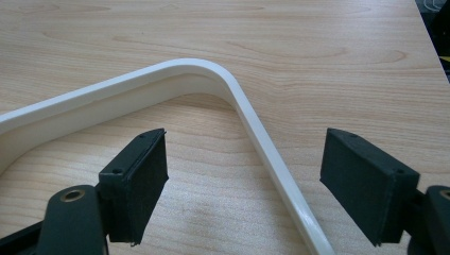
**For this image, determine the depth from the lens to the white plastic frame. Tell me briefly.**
Maybe 5.8in.

